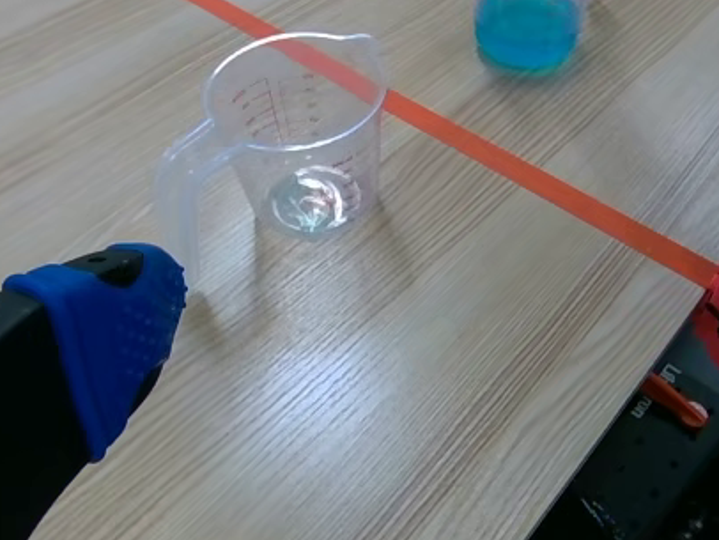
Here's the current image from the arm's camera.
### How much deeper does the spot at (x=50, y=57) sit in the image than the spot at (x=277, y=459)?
Approximately 212 mm

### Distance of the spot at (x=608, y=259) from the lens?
Approximately 383 mm

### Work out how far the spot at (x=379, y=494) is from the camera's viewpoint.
Approximately 313 mm

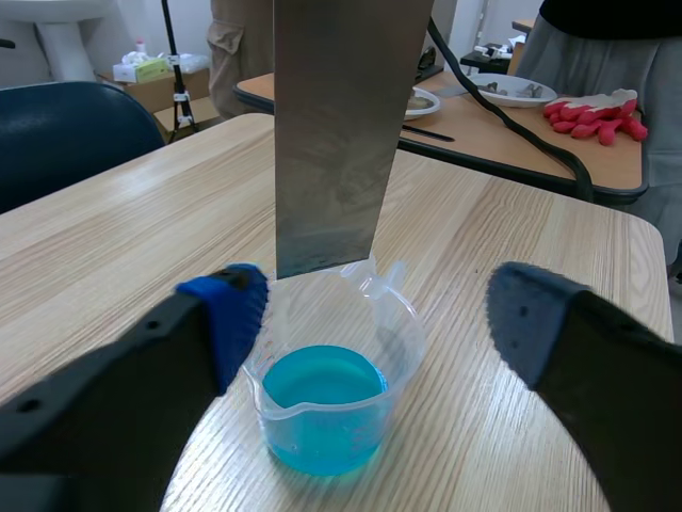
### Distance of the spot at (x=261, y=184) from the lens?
Approximately 495 mm

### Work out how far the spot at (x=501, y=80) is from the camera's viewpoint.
Approximately 866 mm

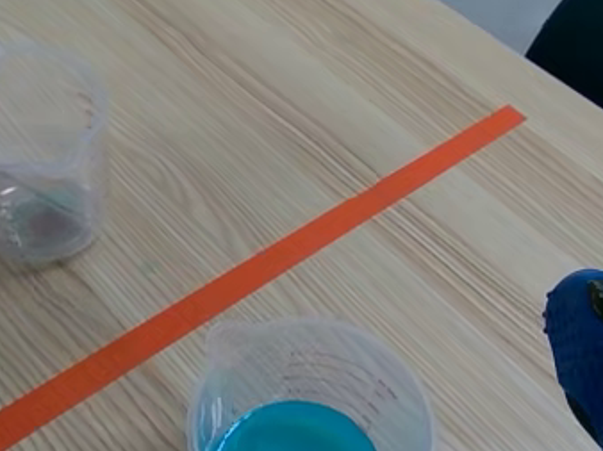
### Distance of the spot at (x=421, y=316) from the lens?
Approximately 397 mm

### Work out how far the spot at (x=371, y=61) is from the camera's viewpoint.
Approximately 549 mm

